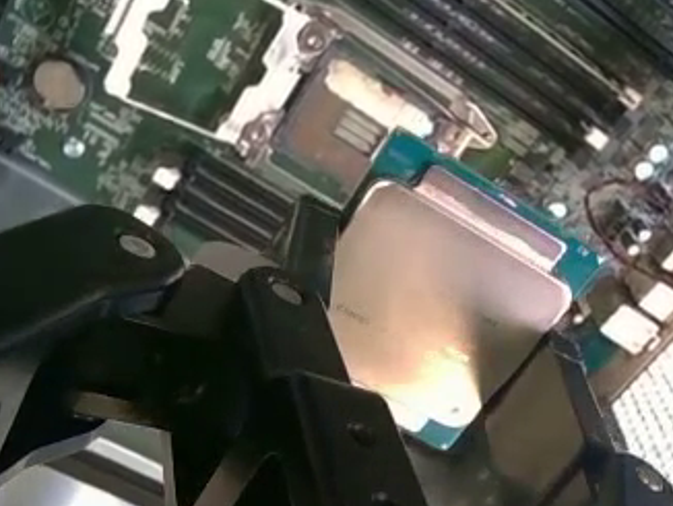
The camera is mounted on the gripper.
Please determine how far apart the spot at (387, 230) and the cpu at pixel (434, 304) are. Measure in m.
0.016 m
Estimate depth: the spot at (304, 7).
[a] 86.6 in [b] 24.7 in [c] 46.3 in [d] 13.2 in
d
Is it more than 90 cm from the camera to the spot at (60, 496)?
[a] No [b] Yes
a
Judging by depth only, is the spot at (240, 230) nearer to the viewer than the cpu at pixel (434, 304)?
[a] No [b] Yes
a
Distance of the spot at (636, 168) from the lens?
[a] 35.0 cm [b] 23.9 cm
a
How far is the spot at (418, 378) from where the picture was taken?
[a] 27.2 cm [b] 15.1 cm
b
